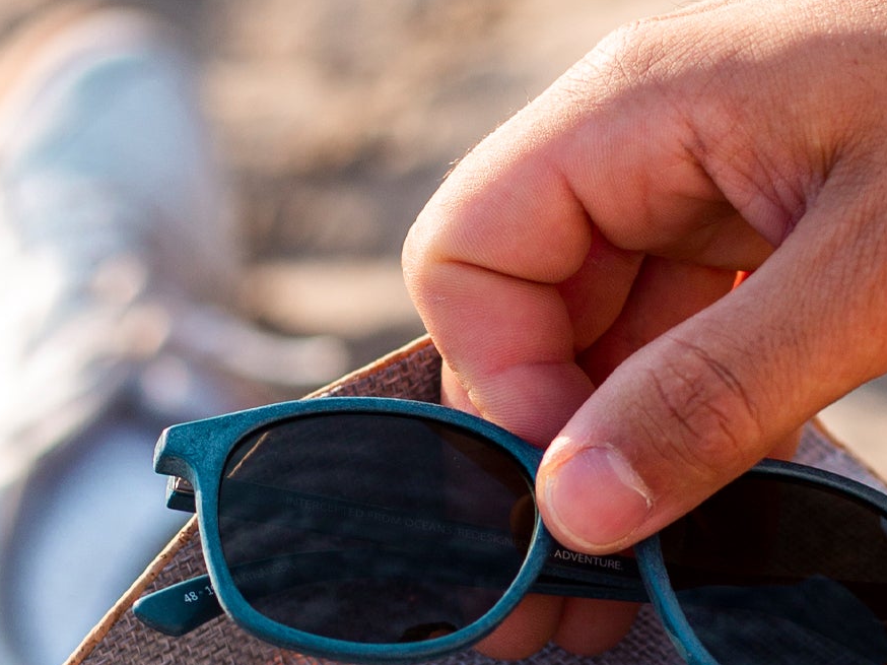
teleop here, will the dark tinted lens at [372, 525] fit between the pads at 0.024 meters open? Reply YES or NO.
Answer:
NO
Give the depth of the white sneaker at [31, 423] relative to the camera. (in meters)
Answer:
about 0.585 meters
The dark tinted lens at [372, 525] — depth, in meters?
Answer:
about 0.373 meters
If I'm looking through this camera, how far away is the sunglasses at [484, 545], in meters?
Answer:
about 0.370 meters
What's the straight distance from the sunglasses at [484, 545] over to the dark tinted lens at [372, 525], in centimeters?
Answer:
about 2.1 centimeters
